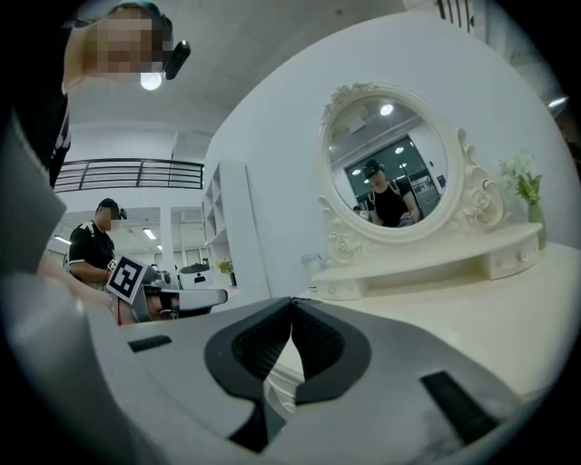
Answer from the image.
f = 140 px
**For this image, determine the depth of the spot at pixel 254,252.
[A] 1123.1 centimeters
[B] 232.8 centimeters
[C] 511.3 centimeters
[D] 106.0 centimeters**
D

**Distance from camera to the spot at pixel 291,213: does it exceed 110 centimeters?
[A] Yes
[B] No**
B

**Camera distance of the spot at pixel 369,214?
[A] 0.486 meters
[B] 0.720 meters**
A

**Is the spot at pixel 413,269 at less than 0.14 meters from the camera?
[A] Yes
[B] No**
B

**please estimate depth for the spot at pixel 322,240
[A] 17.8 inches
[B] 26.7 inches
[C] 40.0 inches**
B

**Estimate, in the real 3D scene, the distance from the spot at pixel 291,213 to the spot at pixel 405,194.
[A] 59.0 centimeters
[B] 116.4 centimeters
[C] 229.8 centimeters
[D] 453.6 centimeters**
A

